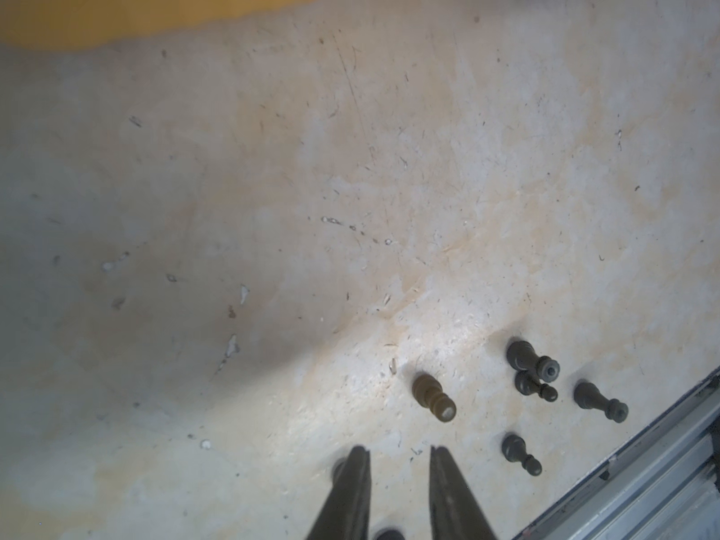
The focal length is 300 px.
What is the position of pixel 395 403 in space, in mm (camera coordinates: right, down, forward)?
(19, 66, 156)

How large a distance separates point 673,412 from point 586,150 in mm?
219

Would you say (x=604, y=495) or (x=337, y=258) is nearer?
(x=337, y=258)

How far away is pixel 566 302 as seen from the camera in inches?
7.04

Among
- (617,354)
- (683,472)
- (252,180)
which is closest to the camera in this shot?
(252,180)

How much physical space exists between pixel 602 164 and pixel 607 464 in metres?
0.203

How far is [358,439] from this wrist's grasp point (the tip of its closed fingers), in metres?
0.067

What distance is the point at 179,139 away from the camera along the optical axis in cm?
12.5

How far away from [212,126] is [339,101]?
0.053 meters

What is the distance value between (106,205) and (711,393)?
0.430 m

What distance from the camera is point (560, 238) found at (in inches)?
6.84

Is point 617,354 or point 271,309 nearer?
point 271,309

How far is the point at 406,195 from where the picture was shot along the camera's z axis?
149 mm

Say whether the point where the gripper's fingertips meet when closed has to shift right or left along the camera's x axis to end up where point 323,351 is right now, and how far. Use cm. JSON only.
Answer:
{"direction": "left", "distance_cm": 2.6}

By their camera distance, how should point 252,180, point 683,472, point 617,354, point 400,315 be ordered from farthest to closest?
point 683,472 > point 617,354 > point 400,315 > point 252,180

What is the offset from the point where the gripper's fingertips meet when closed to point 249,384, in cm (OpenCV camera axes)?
(-5.8, -0.6, 4.5)

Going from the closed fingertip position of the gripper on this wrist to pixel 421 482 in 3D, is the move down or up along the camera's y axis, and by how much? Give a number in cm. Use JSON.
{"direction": "down", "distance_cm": 5.8}

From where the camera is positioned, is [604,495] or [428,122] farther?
[604,495]

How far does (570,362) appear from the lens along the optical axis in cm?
18.4

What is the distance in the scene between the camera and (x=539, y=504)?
0.616ft

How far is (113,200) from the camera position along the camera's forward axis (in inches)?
4.81

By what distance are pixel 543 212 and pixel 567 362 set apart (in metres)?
0.094

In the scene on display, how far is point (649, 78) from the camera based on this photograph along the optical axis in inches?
7.11

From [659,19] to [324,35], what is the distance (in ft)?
0.709

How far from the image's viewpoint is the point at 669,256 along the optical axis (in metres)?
0.199

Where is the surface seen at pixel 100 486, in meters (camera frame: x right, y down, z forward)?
(-0.103, 0.081, 0.128)

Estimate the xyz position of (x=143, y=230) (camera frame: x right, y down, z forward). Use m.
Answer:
(-0.082, -0.014, 0.125)
